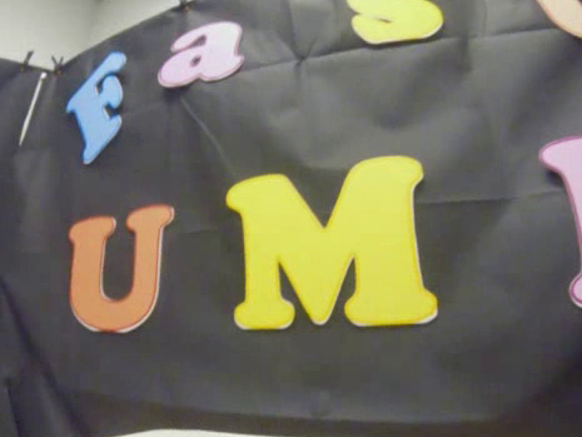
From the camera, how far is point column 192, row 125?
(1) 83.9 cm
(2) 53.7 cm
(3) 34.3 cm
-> 1
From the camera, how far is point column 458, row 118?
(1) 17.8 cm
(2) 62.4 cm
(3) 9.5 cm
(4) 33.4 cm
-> 2
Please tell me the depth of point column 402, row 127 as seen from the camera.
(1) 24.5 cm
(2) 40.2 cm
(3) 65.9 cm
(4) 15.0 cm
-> 3
